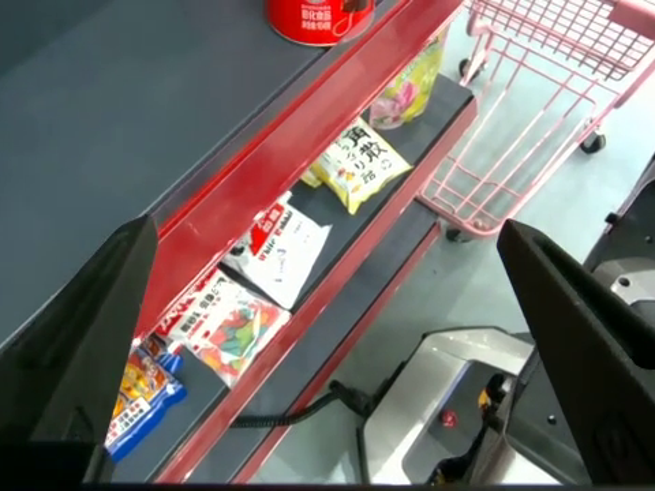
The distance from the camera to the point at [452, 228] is 126.1 cm.
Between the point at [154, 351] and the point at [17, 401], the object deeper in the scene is the point at [154, 351].
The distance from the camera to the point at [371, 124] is 75.1 cm.
